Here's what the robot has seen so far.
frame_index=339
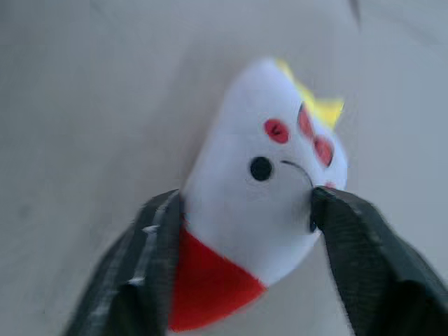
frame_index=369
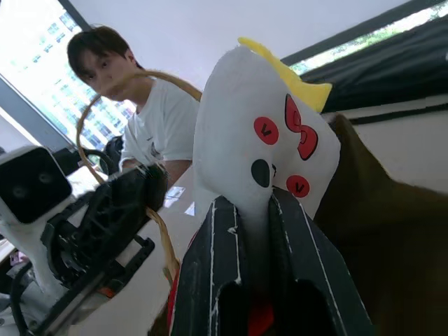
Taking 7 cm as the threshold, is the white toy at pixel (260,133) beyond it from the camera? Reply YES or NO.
YES
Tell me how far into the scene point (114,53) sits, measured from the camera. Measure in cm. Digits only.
85.8
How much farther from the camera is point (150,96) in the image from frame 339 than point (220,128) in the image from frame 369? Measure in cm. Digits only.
4.6
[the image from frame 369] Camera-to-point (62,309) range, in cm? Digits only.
14.2
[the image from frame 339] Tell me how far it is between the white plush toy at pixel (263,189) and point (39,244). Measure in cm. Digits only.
8.7
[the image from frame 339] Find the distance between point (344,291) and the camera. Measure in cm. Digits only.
7.7
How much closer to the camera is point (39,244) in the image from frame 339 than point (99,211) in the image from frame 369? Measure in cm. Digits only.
5.1
